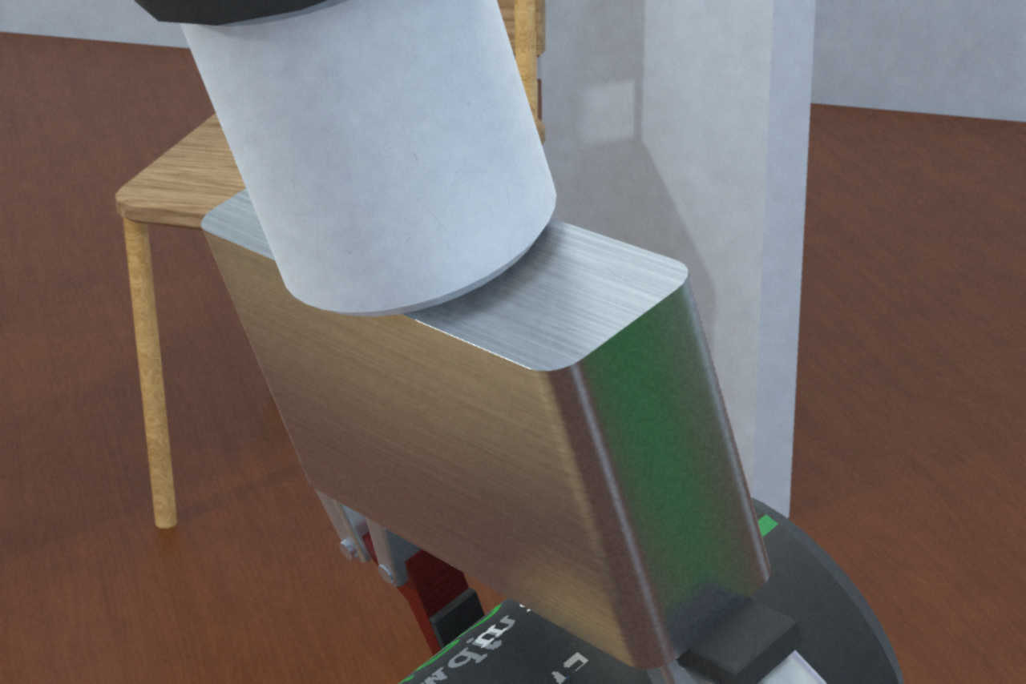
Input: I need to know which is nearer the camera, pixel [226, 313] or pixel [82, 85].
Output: Pixel [226, 313].
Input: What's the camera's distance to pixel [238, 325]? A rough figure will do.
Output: 3.2 m.
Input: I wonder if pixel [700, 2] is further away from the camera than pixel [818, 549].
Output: Yep.
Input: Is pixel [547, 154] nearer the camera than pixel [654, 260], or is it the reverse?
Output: Pixel [654, 260].
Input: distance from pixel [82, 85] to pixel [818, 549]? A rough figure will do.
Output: 4.0 m.
